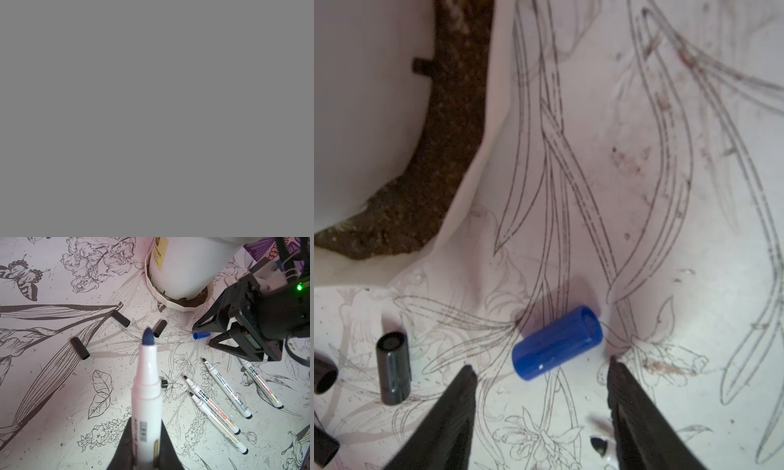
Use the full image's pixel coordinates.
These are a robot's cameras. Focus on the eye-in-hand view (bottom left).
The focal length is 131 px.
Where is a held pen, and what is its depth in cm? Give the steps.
Position in the image: (147, 382)
Opposite edges: (131, 398), (161, 398)
Span in the image = 161 − 131 = 30 px
Physical span ≈ 1.3 cm
Depth = focal length × physical span ÷ span in the image = 131 × 1.3 ÷ 30 = 5.7 cm
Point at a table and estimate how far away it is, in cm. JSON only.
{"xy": [26, 382], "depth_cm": 18.3}
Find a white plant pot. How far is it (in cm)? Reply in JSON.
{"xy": [179, 273], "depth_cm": 22.6}
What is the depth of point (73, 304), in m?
0.23
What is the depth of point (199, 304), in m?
0.29
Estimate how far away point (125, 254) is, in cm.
29.5
